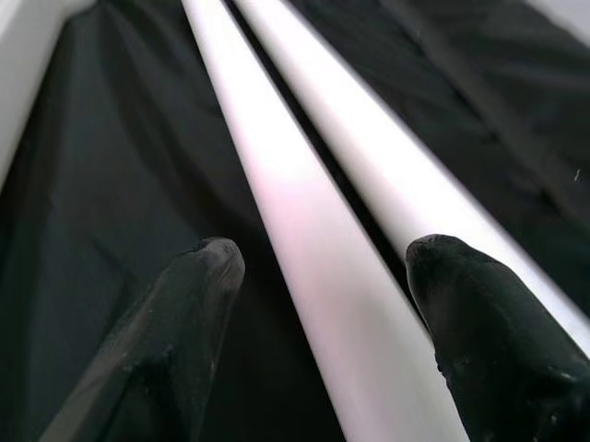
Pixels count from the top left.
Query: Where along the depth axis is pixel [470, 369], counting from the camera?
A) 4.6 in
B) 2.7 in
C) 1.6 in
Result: B)
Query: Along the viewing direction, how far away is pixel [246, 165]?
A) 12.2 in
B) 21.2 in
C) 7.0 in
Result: C)
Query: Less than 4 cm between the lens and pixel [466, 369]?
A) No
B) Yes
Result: A)
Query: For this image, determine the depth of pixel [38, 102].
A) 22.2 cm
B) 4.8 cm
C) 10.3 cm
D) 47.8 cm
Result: A)
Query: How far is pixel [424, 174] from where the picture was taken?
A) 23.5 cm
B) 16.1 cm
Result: B)
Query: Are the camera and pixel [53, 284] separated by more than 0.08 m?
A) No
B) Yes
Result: B)
